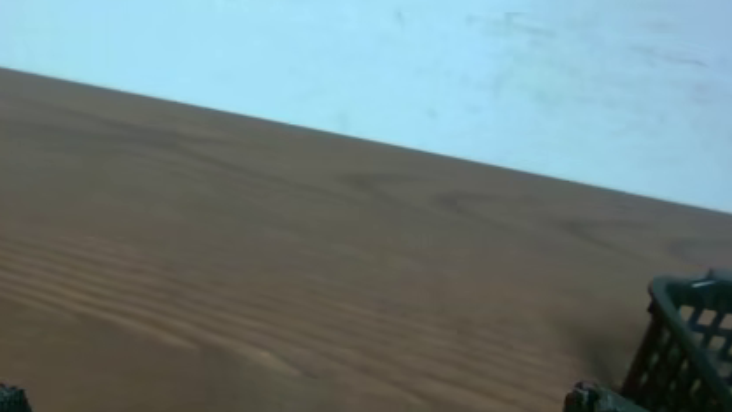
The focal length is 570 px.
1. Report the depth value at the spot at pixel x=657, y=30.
21.4 inches.
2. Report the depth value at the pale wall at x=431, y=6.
21.4 inches.
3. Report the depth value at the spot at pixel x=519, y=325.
15.9 inches.
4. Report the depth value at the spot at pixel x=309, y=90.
23.3 inches.
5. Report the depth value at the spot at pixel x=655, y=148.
23.7 inches.
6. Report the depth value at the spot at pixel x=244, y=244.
16.5 inches.
